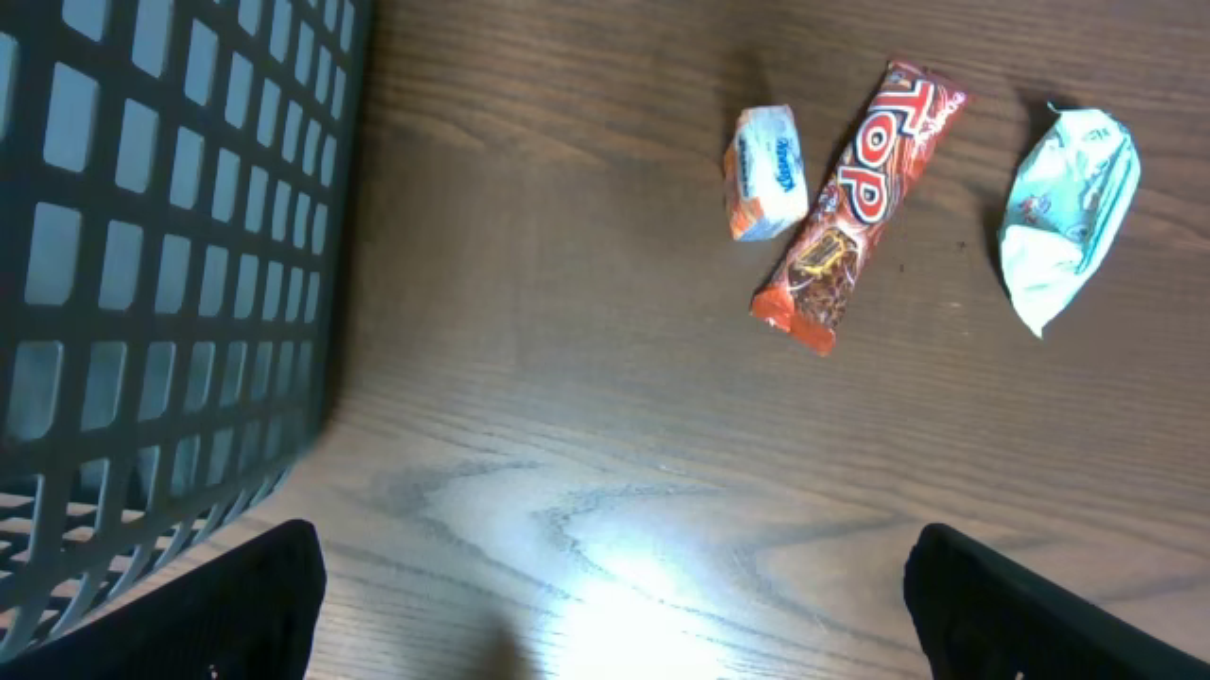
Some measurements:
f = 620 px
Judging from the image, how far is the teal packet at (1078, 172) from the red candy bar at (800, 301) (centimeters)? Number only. 15.6
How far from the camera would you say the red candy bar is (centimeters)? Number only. 34.0
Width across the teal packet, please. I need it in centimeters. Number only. 5.6
